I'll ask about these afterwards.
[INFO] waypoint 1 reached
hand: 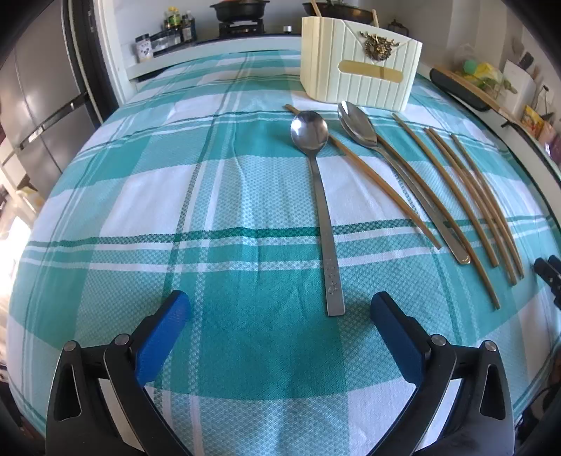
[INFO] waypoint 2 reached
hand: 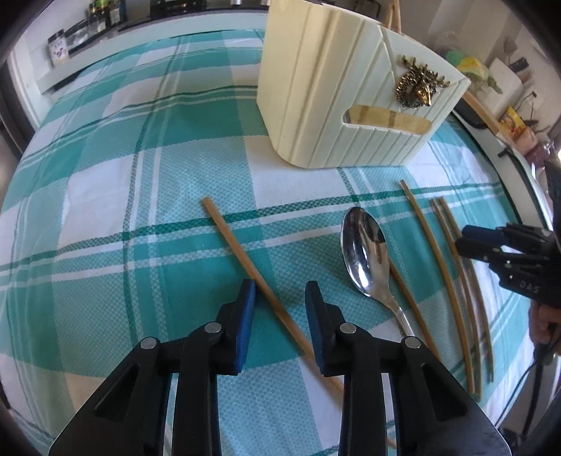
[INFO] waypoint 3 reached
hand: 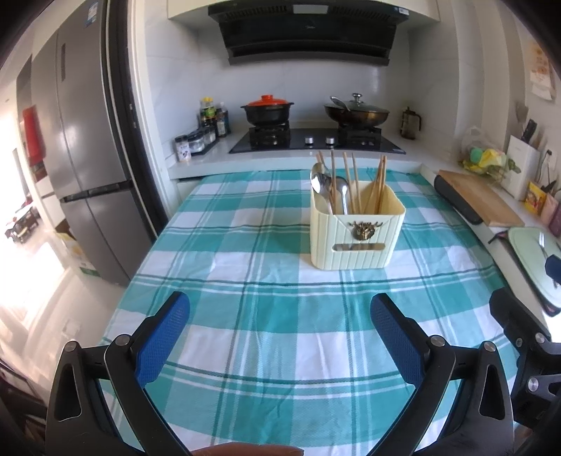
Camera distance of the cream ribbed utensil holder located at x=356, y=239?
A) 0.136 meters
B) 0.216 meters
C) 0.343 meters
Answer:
C
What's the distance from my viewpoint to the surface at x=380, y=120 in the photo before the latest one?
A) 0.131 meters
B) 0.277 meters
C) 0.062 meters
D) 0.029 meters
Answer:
A
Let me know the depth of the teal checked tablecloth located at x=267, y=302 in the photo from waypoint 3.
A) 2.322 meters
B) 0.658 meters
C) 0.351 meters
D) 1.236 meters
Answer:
C
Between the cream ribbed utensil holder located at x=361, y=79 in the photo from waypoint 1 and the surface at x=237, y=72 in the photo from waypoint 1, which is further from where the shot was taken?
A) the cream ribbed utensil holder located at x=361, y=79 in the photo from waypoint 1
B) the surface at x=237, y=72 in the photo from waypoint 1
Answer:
B
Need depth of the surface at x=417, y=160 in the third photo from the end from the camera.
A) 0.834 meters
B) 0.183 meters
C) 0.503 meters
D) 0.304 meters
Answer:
B
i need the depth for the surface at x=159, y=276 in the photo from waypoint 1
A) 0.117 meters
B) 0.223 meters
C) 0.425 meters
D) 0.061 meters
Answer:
A
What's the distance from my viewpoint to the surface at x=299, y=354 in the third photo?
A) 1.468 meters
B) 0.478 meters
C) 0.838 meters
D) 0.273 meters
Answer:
D
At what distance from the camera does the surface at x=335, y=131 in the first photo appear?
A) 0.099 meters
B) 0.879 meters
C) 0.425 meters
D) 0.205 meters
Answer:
D
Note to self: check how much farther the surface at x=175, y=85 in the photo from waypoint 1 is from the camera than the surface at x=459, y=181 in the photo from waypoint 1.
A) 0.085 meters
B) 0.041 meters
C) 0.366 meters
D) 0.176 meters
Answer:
D
